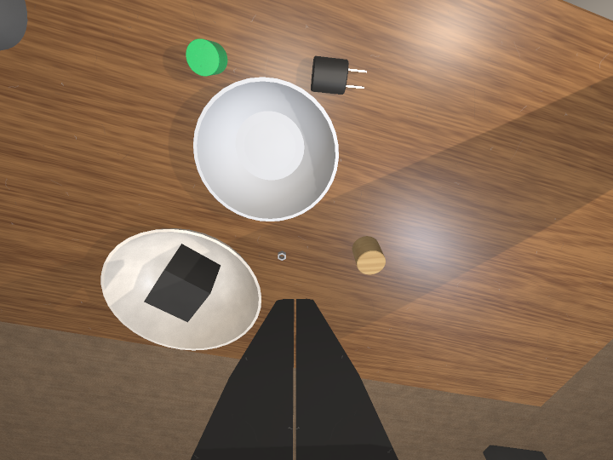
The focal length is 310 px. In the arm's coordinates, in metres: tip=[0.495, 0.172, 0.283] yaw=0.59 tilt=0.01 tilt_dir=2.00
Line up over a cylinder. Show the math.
Cylinder: pixel (369, 255)
Spot straight below the gripper: (295, 171)
Gap right in the image ≈ 0.079 m
Gap up in the image ≈ -0.088 m
Image right, in the arm's axes = (cos(yaw), sin(yaw)) = (cos(0.59), sin(0.59)) = (0.831, 0.556)
Image up, in the arm's axes = (-sin(yaw), cos(yaw)) = (-0.556, 0.831)
Move = gap right * image right + gap up * image up = 0.079 * (0.831, 0.556) + (-0.088) * (-0.556, 0.831) = (0.115, -0.029) m
Goal = tip + move = (0.495, 0.172) + (0.115, -0.029) = (0.610, 0.143) m
Length of the move = sqrt(0.115^2 + (-0.029)^2) = 0.119 m
Lined up before moving (within 0.02 m)? 0.119 >= 0.02, so no
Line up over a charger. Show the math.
Charger: pixel (330, 75)
Spot straight below the gripper: (295, 171)
Gap right in the image ≈ 0.031 m
Gap up in the image ≈ 0.088 m
Image right, in the arm's axes = (cos(yaw), sin(yaw)) = (cos(0.59), sin(0.59)) = (0.831, 0.556)
Image up, in the arm's axes = (-sin(yaw), cos(yaw)) = (-0.556, 0.831)
Move = gap right * image right + gap up * image up = 0.031 * (0.831, 0.556) + 0.088 * (-0.556, 0.831) = (-0.023, 0.090) m
Goal = tip + move = (0.495, 0.172) + (-0.023, 0.090) = (0.472, 0.262) m
Length of the move = sqrt((-0.023)^2 + 0.090^2) = 0.093 m
Lined up before moving (within 0.02 m)? 0.093 >= 0.02, so no
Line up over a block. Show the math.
Block: pixel (184, 284)
Spot straight below the gripper: (295, 171)
Gap right in the image ≈ -0.115 m
Gap up in the image ≈ -0.102 m
Image right, in the arm's axes = (cos(yaw), sin(yaw)) = (cos(0.59), sin(0.59)) = (0.831, 0.556)
Image up, in the arm's axes = (-sin(yaw), cos(yaw)) = (-0.556, 0.831)
Move = gap right * image right + gap up * image up = -0.115 * (0.831, 0.556) + (-0.102) * (-0.556, 0.831) = (-0.039, -0.149) m
Goal = tip + move = (0.495, 0.172) + (-0.039, -0.149) = (0.456, 0.023) m
Length of the move = sqrt((-0.039)^2 + (-0.149)^2) = 0.154 m
Lined up before moving (within 0.02 m)? 0.154 >= 0.02, so no
